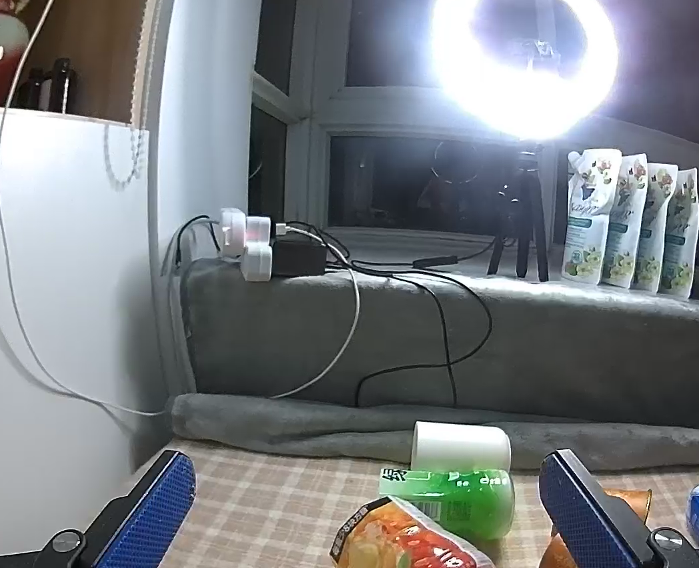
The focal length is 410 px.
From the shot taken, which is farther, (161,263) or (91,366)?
(161,263)

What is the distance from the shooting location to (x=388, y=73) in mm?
1092

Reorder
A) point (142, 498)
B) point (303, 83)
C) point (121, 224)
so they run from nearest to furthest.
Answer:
point (142, 498) < point (121, 224) < point (303, 83)

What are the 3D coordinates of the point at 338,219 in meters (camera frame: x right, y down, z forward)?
(-0.034, -0.198, 1.240)

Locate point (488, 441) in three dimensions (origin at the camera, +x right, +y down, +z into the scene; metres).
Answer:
(0.132, 0.147, 0.353)

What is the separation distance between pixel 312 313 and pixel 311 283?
0.111 feet

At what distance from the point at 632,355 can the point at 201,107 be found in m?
0.68

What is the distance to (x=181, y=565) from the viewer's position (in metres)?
0.26

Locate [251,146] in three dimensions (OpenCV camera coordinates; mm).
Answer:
(-235, -336, 937)

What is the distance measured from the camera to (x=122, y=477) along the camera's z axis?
41.0 centimetres

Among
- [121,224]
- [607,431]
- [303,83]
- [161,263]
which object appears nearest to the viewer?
[607,431]

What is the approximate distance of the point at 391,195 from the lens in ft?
3.95

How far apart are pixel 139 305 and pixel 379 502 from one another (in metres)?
0.38

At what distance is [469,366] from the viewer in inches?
17.17

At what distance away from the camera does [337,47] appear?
1.07m

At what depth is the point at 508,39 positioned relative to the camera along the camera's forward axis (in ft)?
1.56

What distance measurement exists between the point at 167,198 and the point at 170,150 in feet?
0.22

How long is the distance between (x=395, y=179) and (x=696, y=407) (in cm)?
98.8

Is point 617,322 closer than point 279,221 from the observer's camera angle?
Yes

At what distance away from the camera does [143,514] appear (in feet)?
0.24

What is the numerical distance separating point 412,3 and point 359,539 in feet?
4.34

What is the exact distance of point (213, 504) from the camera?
13.34 inches

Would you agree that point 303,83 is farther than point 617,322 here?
Yes
